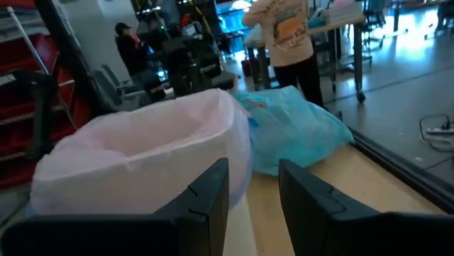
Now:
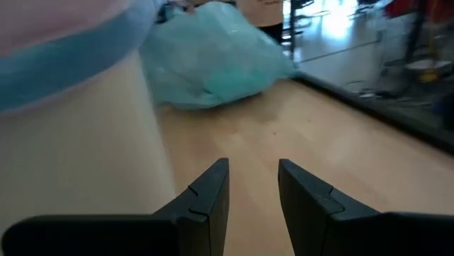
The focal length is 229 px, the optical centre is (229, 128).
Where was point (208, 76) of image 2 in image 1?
[276, 149]
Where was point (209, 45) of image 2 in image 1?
[276, 125]
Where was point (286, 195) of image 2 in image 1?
on the gripper
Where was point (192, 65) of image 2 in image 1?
[263, 140]
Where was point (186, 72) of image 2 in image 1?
[258, 145]
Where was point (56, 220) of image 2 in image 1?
on the gripper
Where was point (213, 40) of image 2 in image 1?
[279, 122]
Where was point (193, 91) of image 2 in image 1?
[263, 159]
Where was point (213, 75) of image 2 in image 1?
[280, 148]
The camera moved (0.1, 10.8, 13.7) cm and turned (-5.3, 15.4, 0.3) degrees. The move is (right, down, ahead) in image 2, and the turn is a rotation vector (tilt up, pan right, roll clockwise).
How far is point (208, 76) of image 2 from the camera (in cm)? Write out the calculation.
Same point in image 1: (276, 149)
Lens distortion: small
Corrected for the turn = (276, 149) rotated by (5.3, -15.4, -0.3) degrees = (214, 127)
Shift in y = 127 − 76 = 51 px
Pixels from centre = 127 − 128 = -1 px
Depth = (focal length × move down − pixels from centre × move ahead) ÷ shift = (229 × 10.8 − (-1) × 13.7) ÷ 51 = (2473.2 − (-13.7)) ÷ 51 = 2486.9 ÷ 51 = 48.8 cm
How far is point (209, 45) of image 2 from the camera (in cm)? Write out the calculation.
Same point in image 1: (276, 125)
Lens distortion: small
Corrected for the turn = (276, 125) rotated by (5.3, -15.4, -0.3) degrees = (214, 104)
Shift in y = 104 − 45 = 59 px
Pixels from centre = 104 − 128 = -24 px
Depth = (focal length × move down − pixels from centre × move ahead) ÷ shift = (229 × 10.8 − (-24) × 13.7) ÷ 59 = (2473.2 − (-328.8)) ÷ 59 = 2802 ÷ 59 = 47.5 cm
